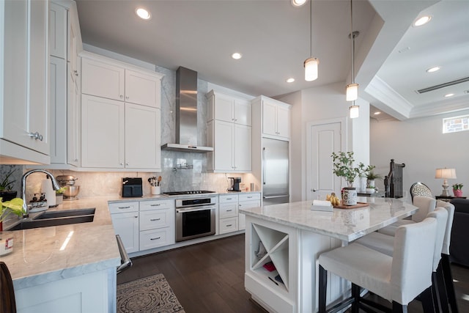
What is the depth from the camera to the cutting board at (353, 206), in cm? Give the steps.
Edge pixels: (335, 208), (368, 203)
Actual span across the line of sight ≈ 32.5 cm
Span in pixels = sqrt((368 - 335)^2 + (208 - 203)^2) = 33 px
Focal length ≈ 200 px
Distance = focal length * actual span / span in pixels = 200 * 32.5 / 33 = 197.0 cm
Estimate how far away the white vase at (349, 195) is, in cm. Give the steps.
Edge pixels: (349, 187), (349, 205)
Actual span across the line of sight ≈ 18.8 cm
Span in pixels = 205 - 187 = 18 px
Distance = focal length * actual span / span in pixels = 200 * 18.8 / 18 = 208.9 cm
